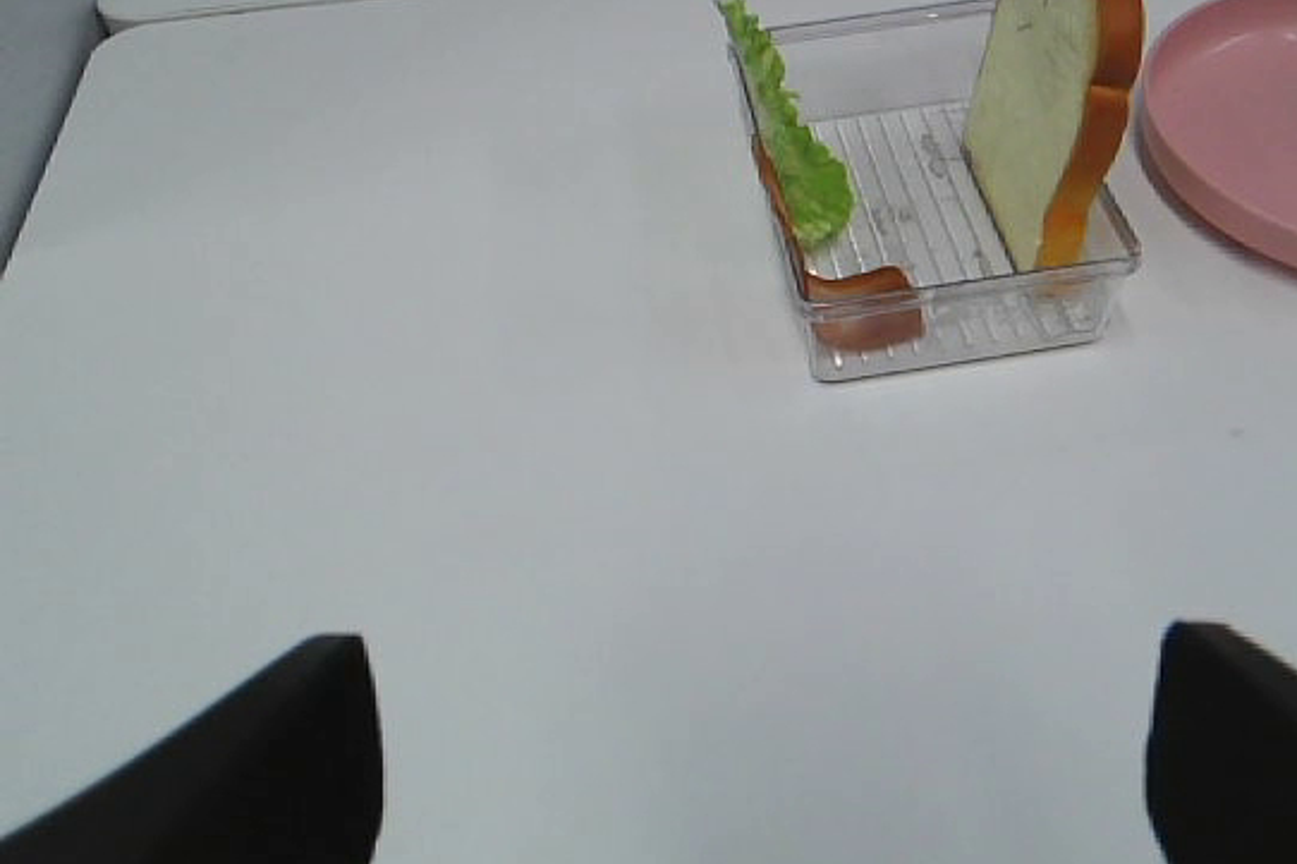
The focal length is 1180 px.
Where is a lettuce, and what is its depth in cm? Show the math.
Location: (817, 183)
Endpoints: (754, 16), (833, 234)
Apparent span = √((833 - 754)² + (234 - 16)²) = 232 px
Actual span ≈ 10.3 cm
Distance from the camera = focal length × actual span / apparent span = 1180 × 10.3 / 232 = 52.4 cm
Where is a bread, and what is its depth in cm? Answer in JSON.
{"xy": [1044, 130], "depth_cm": 47.3}
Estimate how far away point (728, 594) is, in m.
0.414
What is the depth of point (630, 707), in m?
0.387
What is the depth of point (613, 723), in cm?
38.3
